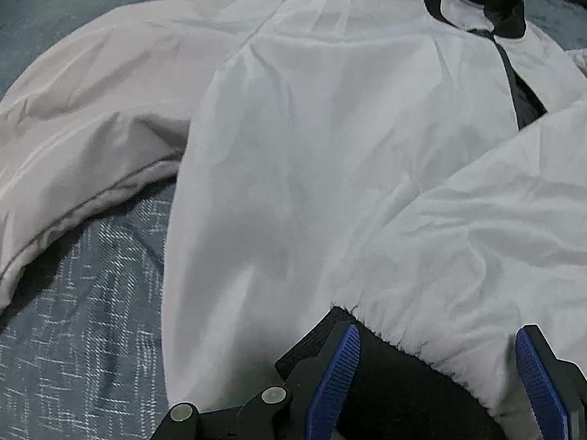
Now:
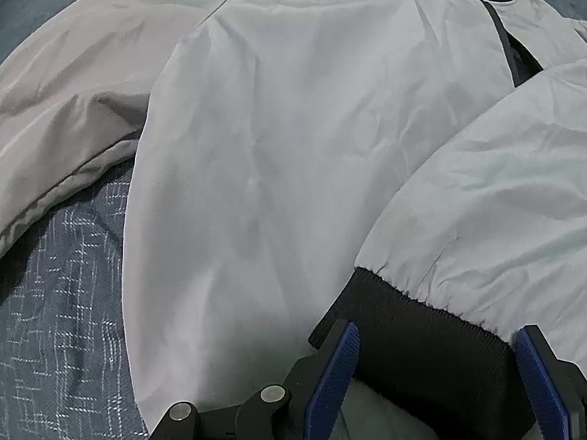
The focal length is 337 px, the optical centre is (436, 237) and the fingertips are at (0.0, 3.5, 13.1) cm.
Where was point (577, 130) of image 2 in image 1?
[564, 182]
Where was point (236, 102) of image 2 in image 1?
[271, 133]
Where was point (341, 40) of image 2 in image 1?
[367, 78]
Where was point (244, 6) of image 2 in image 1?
[276, 38]
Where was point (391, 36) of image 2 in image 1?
[411, 76]
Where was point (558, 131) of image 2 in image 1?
[543, 183]
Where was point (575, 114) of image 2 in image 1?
[564, 165]
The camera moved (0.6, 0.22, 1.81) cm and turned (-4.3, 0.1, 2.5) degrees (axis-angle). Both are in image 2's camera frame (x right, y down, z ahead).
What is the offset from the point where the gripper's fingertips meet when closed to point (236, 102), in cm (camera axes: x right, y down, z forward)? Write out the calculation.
In image 1: (271, 133)
Lens distortion: too large to triangulate
Depth ≈ 12.0 cm
Right of the camera ≈ -8.8 cm
Down from the camera ≈ -5.9 cm
Offset = (right, down, depth) - fingertips = (-8.8, -5.9, 12.0) - (0.0, 3.5, 13.1) = (-8.8, -9.4, -1.1) cm
Would closing now pinch that exact spot? no
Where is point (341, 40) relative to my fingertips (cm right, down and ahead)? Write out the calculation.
In image 1: (367, 78)
Lens distortion: too large to triangulate
Depth ≈ 16.2 cm
Right of the camera ≈ -5.3 cm
Down from the camera ≈ -11.2 cm
Offset = (right, down, depth) - fingertips = (-5.3, -11.2, 16.2) - (0.0, 3.5, 13.1) = (-5.3, -14.7, 3.1) cm
Would closing now pinch that exact spot? no
